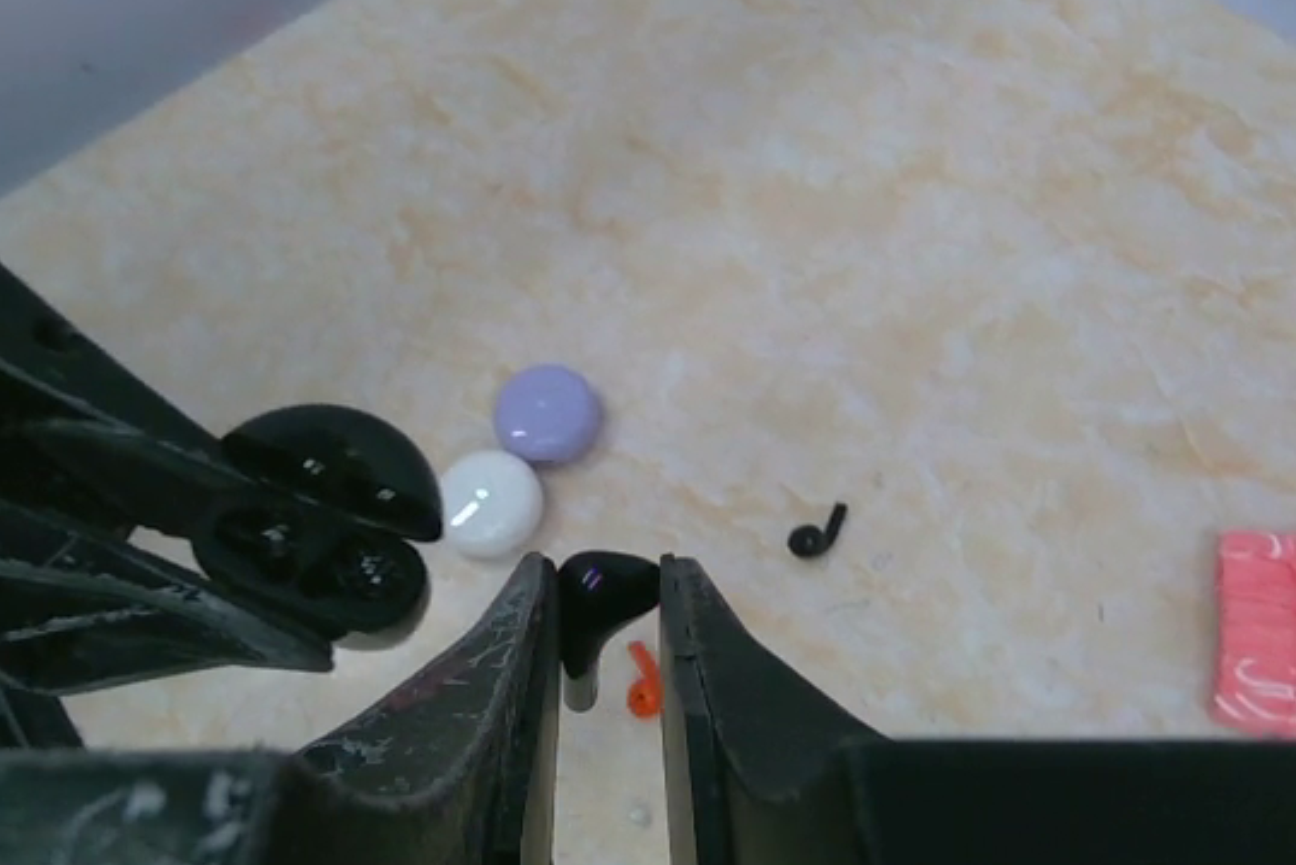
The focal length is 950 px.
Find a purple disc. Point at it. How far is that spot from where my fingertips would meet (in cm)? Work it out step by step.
Where the fingertips would meet: pixel (621, 574), depth ≈ 14.9 cm
Purple disc: pixel (545, 408), depth ≈ 43.3 cm
Forward = object depth - fingertip depth = 43.3 - 14.9 = 28.4 cm
Right of the fingertips ≈ -4.2 cm
Down from the fingertips ≈ -3.7 cm
Total distance = sqrt(forward^2 + right^2 + down^2) = sqrt(28.4^2 + (-4.2)^2 + (-3.7)^2) = 28.9 cm
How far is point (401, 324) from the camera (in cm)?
48.8
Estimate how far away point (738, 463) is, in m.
0.43
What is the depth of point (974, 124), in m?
0.51
